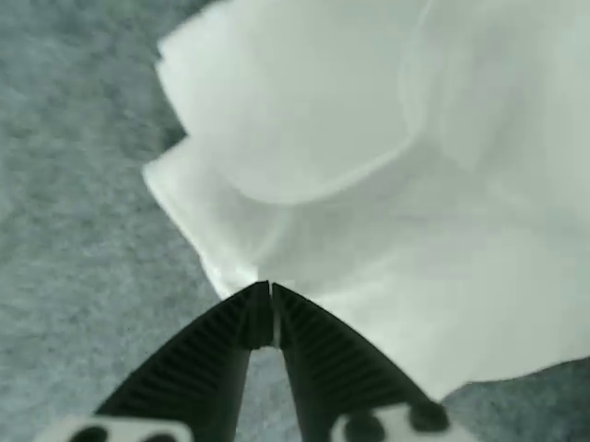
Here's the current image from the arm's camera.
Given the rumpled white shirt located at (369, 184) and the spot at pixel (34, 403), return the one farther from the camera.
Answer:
The farther one is the spot at pixel (34, 403).
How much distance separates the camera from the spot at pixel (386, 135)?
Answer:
About 5.2 inches from the camera.
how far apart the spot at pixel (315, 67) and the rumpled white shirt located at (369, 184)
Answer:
That's roughly 1.6 inches.
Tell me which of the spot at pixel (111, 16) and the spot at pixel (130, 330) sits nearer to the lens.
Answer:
The spot at pixel (111, 16) is nearer the lens.
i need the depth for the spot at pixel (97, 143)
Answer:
Approximately 5.3 inches.
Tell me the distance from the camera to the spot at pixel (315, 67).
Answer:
I'd say 4.9 inches.
